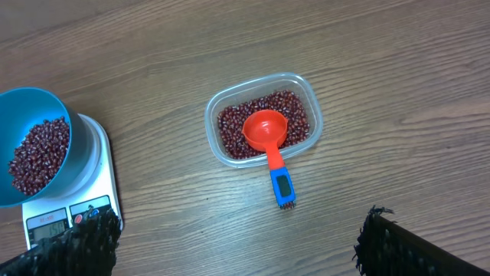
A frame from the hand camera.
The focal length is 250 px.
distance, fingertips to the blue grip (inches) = 8.2
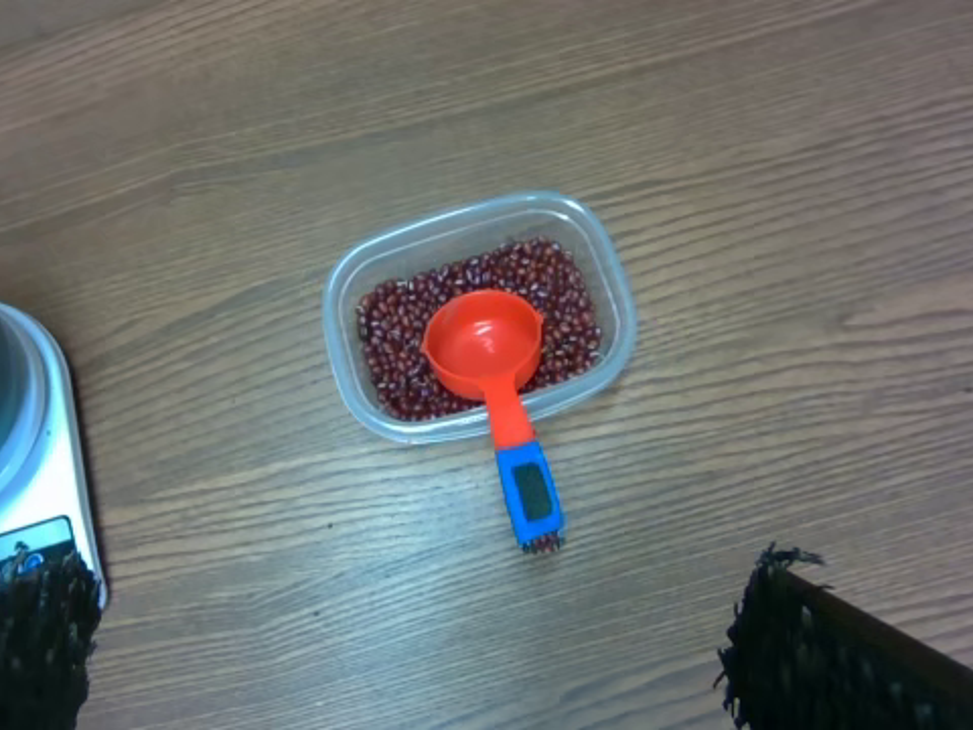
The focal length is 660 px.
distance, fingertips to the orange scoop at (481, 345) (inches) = 11.5
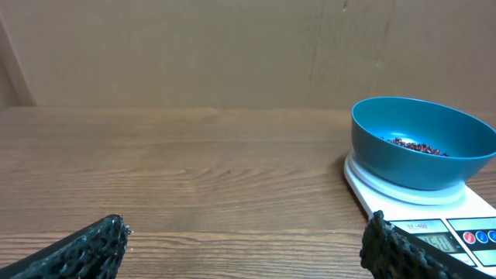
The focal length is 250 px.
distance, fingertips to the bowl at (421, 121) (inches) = 15.8
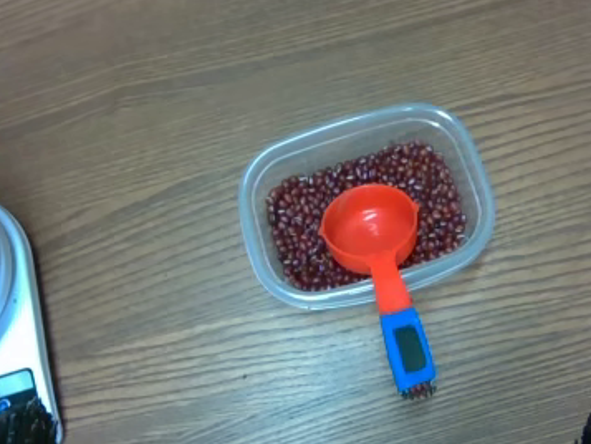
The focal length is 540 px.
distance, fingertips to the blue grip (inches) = 8.2
